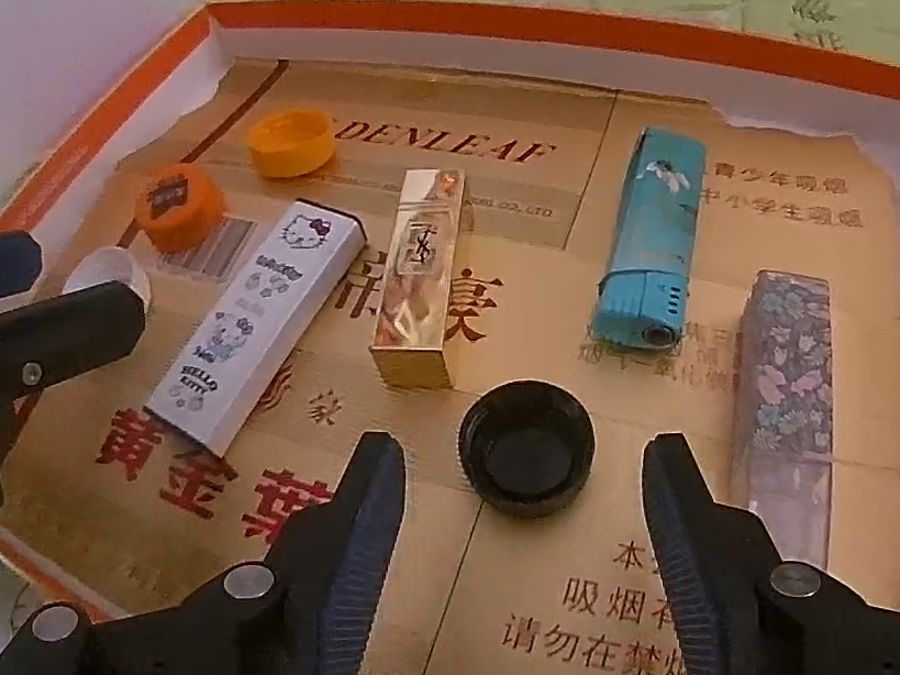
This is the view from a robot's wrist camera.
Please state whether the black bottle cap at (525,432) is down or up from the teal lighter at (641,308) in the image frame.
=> down
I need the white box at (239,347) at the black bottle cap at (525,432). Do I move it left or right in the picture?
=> right
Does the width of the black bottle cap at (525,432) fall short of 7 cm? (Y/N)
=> Y
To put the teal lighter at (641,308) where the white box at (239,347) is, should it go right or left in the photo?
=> left
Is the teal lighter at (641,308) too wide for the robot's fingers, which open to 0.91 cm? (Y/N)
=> Y
